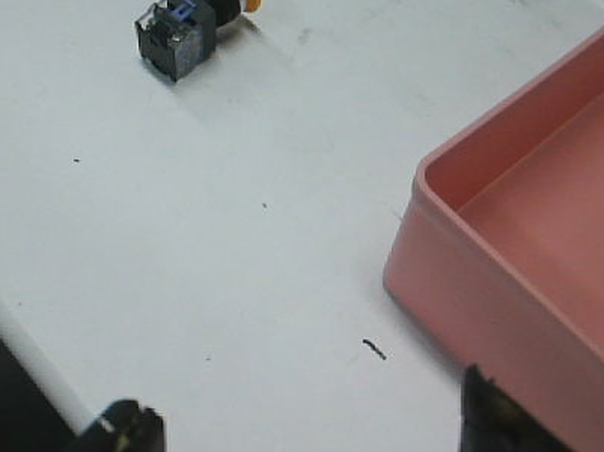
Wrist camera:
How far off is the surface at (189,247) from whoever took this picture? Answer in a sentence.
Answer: The surface at (189,247) appears at a camera distance of 0.397 m.
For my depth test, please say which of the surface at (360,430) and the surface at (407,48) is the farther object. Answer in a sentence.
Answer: Depth comparison of the surface at (360,430) and the surface at (407,48): the farther is the surface at (407,48).
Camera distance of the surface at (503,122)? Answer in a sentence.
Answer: The camera's distance to the surface at (503,122) comes out to 0.365 m.
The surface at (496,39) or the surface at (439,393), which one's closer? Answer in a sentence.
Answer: In the comparison between the surface at (439,393) and the surface at (496,39), the closer to the camera is the surface at (439,393).
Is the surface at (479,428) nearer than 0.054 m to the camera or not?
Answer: No
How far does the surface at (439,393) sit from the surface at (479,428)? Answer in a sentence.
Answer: From the surface at (479,428) to the surface at (439,393) it is 0.289 m.
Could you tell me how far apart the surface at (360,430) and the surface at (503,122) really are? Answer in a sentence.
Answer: distance from the surface at (360,430) to the surface at (503,122) is roughly 0.166 m
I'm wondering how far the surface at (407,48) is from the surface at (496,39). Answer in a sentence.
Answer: Taking depth into account, the surface at (496,39) and the surface at (407,48) are 0.066 m apart.
